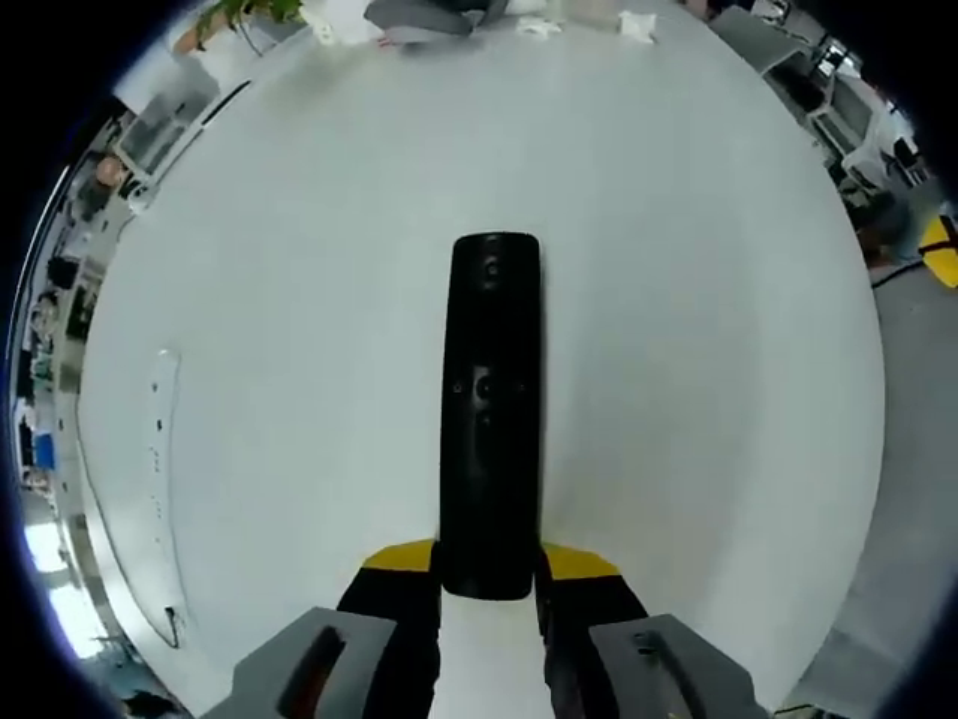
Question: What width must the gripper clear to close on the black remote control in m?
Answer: 0.036 m

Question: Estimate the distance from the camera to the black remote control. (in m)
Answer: 0.111 m

